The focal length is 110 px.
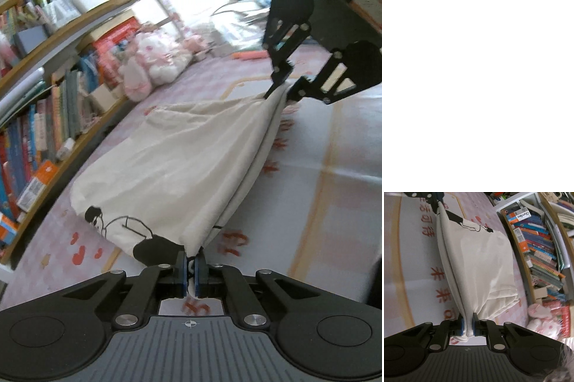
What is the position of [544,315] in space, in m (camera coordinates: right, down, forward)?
(0.311, 0.130, 0.430)

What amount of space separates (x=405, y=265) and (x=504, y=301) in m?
0.237

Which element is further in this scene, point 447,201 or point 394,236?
point 447,201

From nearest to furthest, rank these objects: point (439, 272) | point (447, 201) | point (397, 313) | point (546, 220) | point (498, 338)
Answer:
point (498, 338)
point (397, 313)
point (439, 272)
point (447, 201)
point (546, 220)

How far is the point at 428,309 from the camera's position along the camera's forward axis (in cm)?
13.5

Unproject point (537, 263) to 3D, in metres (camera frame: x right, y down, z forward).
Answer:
(0.335, -0.135, 0.545)

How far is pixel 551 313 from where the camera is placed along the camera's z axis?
1.427 feet

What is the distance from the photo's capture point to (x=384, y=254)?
96 mm

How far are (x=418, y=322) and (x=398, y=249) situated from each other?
106mm

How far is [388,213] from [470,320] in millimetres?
212

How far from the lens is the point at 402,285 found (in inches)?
4.41

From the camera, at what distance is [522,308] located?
0.438 meters

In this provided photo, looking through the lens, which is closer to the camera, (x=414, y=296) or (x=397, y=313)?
(x=397, y=313)

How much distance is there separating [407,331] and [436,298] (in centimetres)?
9.4

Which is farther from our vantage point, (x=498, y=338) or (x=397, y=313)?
(x=397, y=313)

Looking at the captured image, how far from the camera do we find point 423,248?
14.7cm

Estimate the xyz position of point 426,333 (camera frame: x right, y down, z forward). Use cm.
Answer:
(-3.6, 3.2, 6.4)

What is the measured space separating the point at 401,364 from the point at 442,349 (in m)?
0.025

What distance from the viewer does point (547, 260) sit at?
519 millimetres

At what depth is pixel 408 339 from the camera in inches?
1.99

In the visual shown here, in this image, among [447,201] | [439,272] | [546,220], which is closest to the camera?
[439,272]

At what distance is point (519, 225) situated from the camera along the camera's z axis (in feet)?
1.857

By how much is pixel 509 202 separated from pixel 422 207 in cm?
56.7
